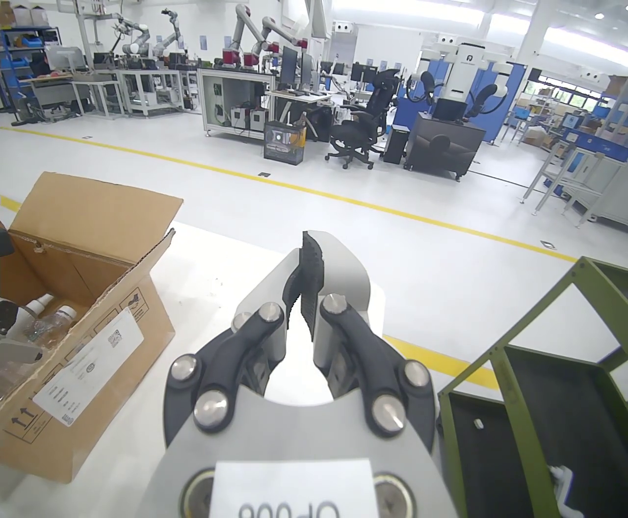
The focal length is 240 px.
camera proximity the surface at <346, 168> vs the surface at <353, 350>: the surface at <353, 350>
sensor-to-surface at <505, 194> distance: 3.0 m
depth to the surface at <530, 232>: 2.2 m
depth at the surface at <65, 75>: 3.4 m
